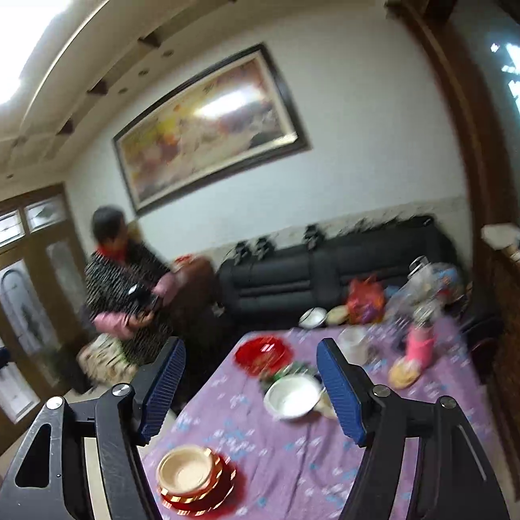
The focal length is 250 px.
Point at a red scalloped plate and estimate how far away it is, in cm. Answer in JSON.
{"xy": [263, 353], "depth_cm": 92.8}
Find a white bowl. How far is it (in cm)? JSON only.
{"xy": [292, 396], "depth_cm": 66.0}
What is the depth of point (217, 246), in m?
2.22
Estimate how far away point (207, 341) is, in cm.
168.8
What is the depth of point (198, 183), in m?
2.03
